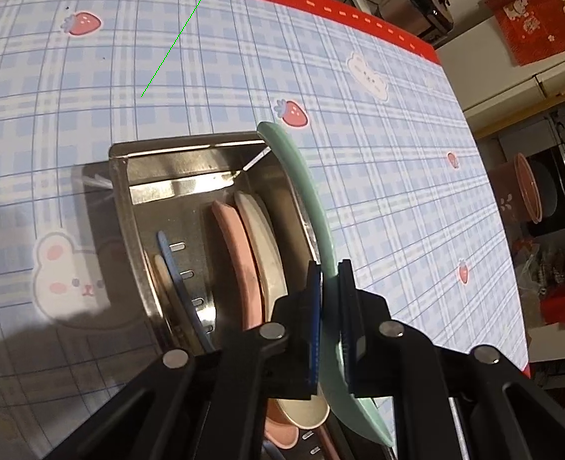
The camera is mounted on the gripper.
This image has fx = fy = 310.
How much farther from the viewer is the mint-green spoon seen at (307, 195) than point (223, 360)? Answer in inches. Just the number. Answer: 1.7
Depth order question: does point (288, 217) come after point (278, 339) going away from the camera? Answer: yes
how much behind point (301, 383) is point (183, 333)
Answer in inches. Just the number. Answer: 3.3
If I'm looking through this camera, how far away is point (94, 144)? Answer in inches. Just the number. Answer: 5.8
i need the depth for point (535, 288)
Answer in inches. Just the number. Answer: 68.8
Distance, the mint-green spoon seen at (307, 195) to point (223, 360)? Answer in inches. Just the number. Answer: 2.6
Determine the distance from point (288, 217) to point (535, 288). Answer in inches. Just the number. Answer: 99.4
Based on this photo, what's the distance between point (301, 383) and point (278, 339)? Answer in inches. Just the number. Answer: 0.5
